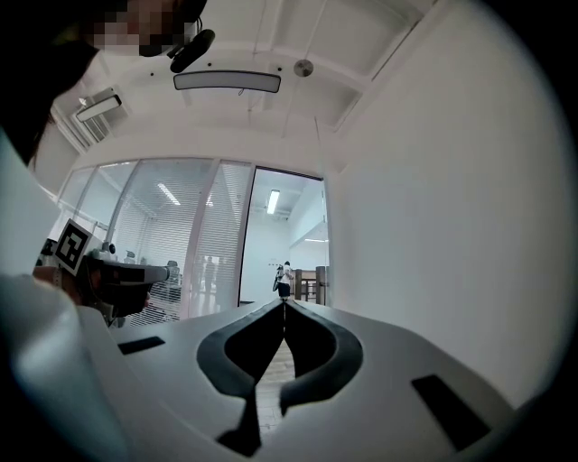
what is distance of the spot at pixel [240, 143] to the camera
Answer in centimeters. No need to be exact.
158 centimeters
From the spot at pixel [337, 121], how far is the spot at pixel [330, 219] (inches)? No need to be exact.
82 inches
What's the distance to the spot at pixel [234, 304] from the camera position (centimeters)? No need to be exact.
108 centimeters
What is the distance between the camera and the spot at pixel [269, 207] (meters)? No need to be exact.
3.71 meters
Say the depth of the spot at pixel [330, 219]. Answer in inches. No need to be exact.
61 inches
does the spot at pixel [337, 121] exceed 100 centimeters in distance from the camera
yes
